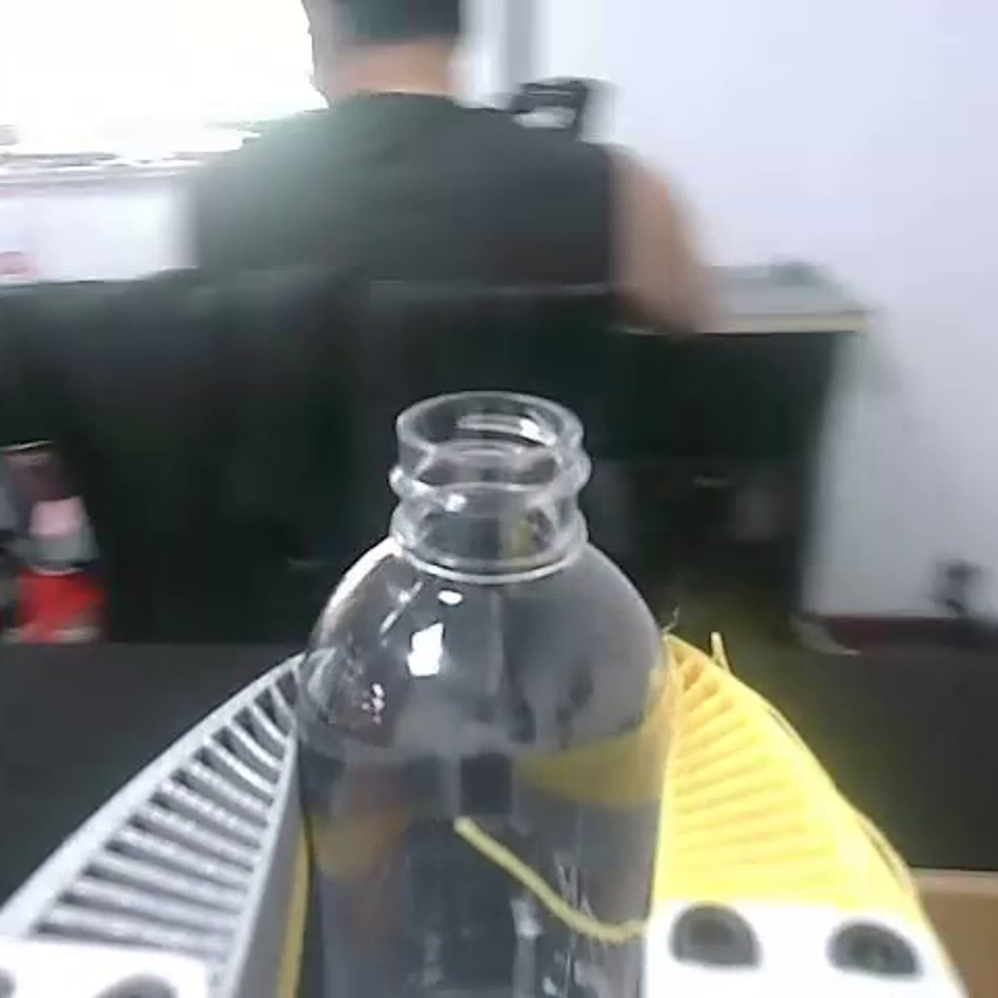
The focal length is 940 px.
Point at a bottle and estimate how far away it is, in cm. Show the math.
Position in the image: (483, 697)
Edges: (298, 695), (668, 695)
Size in the image = 668 - 298 = 370 px
Physical size ~ 4.3 cm
Distance = focal length * physical size / size in the image = 940 * 4.3 / 370 = 10.9 cm
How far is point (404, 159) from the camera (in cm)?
86.4
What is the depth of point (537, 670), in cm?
10.1
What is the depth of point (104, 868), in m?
0.09
